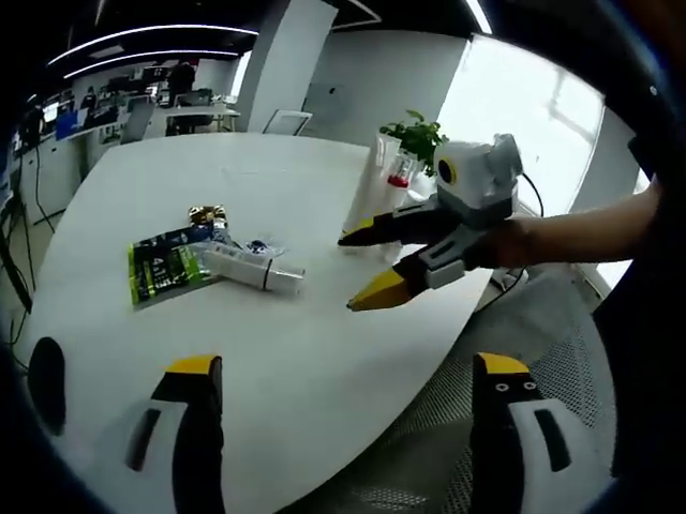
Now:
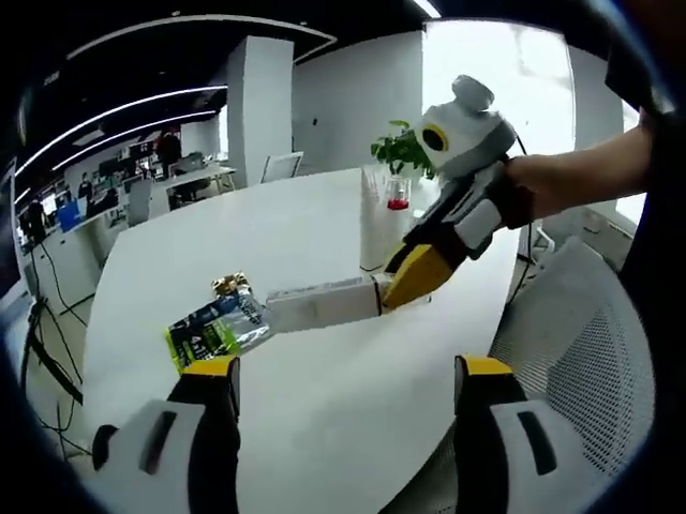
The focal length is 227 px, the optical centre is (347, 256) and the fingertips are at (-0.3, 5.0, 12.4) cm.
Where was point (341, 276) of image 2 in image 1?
[320, 236]
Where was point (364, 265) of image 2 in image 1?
[347, 228]
